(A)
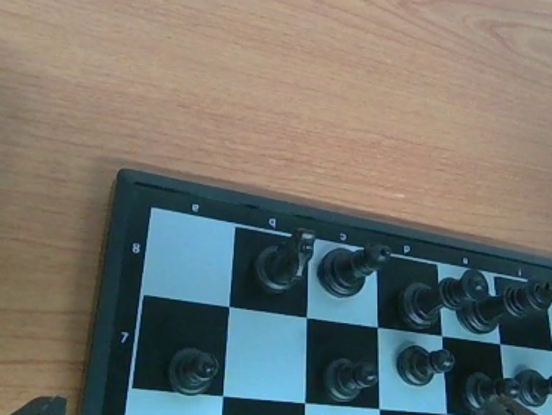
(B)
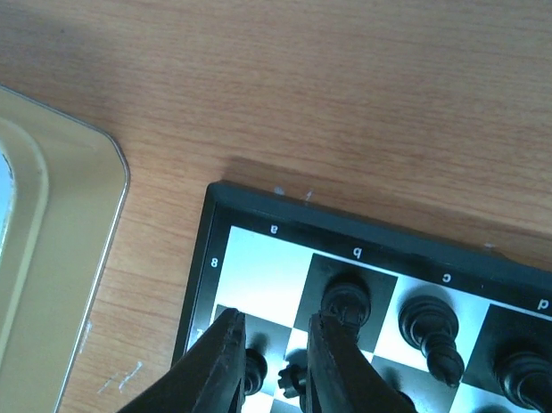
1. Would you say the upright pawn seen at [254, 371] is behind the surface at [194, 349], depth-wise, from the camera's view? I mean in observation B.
yes
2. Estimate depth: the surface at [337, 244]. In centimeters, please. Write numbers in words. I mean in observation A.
twenty-four centimetres
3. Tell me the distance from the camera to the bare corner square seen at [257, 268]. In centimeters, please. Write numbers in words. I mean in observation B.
thirteen centimetres
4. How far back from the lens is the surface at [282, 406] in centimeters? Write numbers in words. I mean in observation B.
fourteen centimetres
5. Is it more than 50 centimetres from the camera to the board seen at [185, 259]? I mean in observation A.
no
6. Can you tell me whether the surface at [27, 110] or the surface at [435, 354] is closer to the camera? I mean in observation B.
the surface at [435, 354]
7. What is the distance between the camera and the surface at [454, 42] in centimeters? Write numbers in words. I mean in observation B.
thirteen centimetres
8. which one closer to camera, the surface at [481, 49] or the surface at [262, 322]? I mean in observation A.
the surface at [262, 322]
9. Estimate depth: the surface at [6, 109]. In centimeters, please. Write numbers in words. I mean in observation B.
thirteen centimetres
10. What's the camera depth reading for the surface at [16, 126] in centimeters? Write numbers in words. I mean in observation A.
twenty-two centimetres
